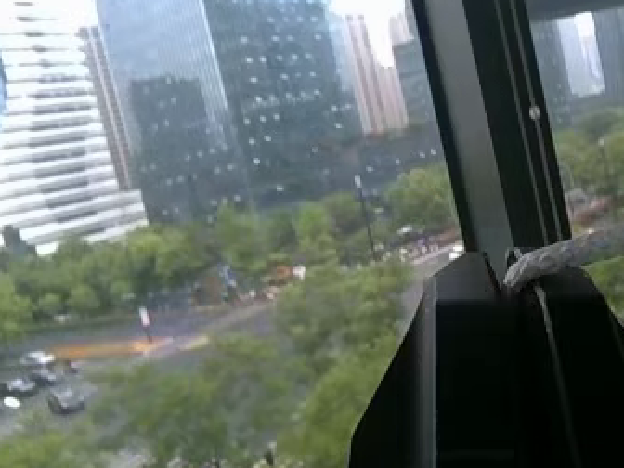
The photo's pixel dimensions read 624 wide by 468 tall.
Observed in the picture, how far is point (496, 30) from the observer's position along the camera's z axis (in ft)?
2.42

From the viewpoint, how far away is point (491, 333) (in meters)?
0.07

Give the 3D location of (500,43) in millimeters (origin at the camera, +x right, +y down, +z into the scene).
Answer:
(196, -200, 741)

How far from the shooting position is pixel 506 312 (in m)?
0.08

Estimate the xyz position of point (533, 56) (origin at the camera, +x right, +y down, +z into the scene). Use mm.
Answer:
(234, -189, 746)

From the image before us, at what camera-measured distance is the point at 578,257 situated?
8.2 cm

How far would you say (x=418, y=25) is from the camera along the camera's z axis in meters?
0.87

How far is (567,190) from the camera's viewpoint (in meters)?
0.84

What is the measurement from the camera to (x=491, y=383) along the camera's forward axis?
68mm

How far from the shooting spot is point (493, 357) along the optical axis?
0.07 meters

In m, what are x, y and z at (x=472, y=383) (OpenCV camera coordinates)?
(0.015, 0.014, 0.068)

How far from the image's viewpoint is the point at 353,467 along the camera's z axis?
68 millimetres
